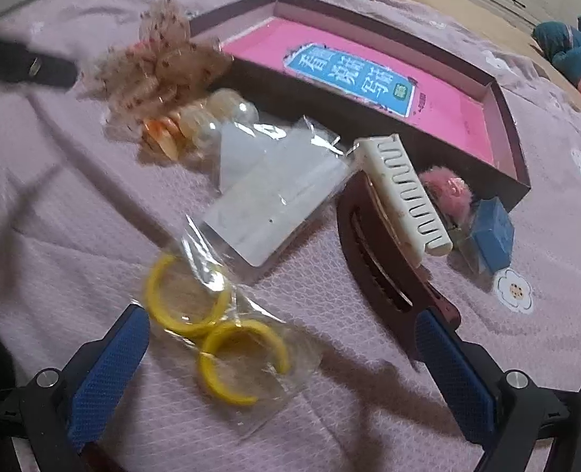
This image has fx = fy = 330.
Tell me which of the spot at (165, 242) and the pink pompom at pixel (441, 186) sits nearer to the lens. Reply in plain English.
Going with the spot at (165, 242).
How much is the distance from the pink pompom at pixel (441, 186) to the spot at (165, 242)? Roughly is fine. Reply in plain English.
approx 16 cm
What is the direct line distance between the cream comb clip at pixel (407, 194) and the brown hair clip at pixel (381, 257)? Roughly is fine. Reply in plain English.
approx 4 cm
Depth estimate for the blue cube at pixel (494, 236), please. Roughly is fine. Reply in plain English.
It's roughly 16 cm from the lens.
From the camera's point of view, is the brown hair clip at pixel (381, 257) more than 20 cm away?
No
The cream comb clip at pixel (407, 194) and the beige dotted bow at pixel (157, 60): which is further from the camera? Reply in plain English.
The beige dotted bow, by depth.
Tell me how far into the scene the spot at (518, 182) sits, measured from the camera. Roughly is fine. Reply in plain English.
About 19 cm.
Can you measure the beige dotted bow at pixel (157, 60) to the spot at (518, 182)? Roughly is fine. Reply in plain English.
About 27 cm apart.
